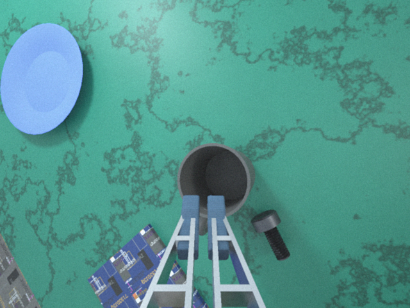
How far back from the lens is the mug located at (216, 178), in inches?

12.6 inches

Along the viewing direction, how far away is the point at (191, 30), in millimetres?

347 millimetres

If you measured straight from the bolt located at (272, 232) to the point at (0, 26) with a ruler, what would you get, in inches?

29.2 inches

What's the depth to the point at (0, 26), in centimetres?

48.9 centimetres

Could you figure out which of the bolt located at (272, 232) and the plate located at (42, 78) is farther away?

The plate

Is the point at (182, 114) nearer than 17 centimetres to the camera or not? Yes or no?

No

